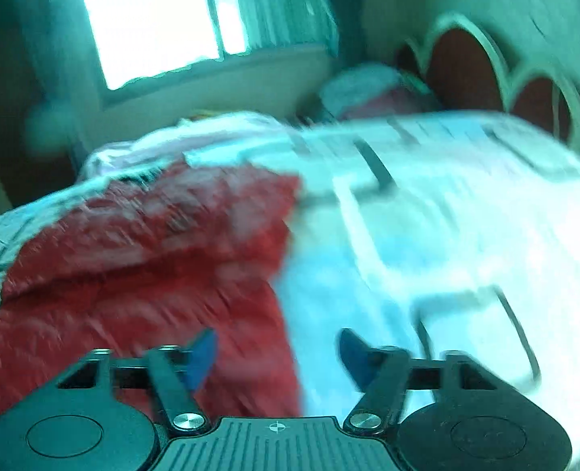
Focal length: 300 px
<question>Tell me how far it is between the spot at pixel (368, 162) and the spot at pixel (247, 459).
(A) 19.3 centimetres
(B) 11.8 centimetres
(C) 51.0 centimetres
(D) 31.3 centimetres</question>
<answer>C</answer>
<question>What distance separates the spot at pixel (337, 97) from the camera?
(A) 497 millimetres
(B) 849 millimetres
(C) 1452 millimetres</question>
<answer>C</answer>
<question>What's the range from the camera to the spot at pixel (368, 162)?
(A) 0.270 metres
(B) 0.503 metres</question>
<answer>B</answer>
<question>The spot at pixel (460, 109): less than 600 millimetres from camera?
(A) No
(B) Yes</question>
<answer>A</answer>
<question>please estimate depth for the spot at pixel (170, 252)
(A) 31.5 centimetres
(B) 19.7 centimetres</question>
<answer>A</answer>
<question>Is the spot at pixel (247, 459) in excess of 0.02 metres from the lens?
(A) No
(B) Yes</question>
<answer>B</answer>
